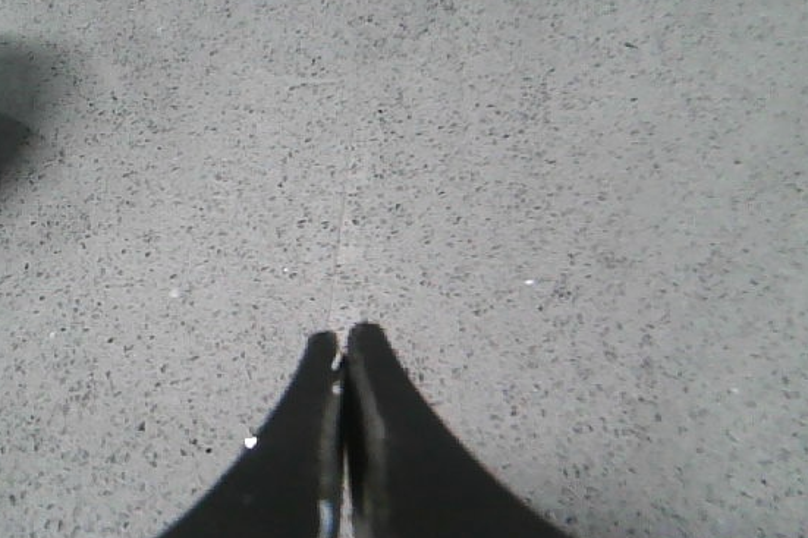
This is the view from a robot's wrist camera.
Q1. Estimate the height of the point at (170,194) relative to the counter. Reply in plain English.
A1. It's 0.0 cm up.

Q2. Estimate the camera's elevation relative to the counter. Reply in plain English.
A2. The camera is at 23.5 cm.

